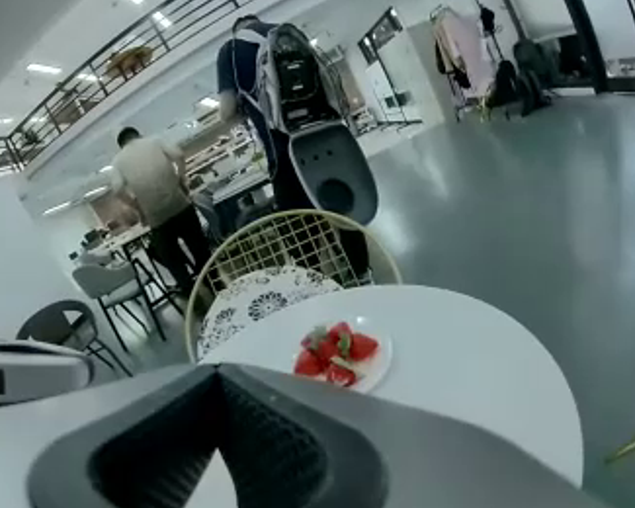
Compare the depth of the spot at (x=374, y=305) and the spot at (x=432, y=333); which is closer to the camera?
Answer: The spot at (x=432, y=333)
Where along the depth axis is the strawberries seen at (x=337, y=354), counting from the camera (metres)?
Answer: ~0.38 m
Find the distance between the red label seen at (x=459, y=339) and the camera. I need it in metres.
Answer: Not visible
